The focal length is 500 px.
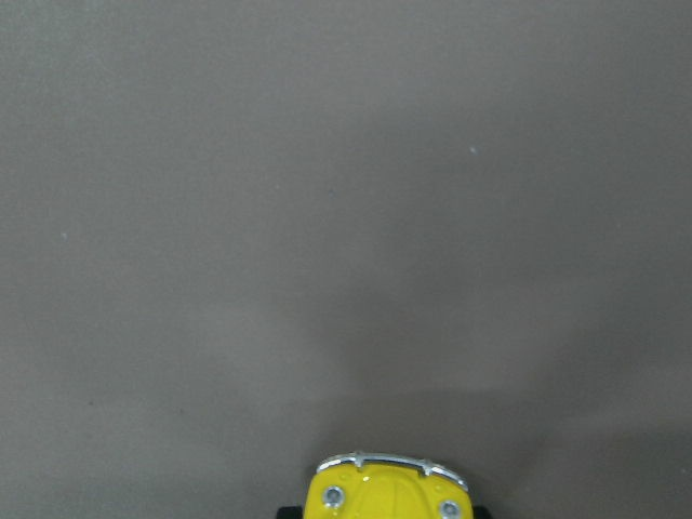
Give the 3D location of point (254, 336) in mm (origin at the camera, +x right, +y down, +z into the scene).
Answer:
(-28, 23, 156)

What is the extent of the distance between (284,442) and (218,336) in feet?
0.13

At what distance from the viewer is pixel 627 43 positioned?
6.03 inches

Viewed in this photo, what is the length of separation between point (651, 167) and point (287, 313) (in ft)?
0.40

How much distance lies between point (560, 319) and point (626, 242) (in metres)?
0.03

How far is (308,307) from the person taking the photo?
0.16 metres

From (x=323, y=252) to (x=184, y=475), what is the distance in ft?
0.27

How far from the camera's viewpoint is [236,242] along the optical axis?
0.15 meters

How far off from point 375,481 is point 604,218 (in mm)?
106

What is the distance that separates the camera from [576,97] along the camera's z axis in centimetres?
15.4

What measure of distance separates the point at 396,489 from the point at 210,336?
71 millimetres

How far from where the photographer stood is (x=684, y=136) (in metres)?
0.16

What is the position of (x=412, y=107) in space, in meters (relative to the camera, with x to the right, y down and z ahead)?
(0.020, -0.047, 0.152)

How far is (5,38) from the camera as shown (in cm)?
14.6

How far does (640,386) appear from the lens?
0.534 ft

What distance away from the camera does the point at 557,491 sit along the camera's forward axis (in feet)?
0.54

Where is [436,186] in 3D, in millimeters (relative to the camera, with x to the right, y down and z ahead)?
(28, -23, 155)

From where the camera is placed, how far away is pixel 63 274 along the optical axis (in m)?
0.15
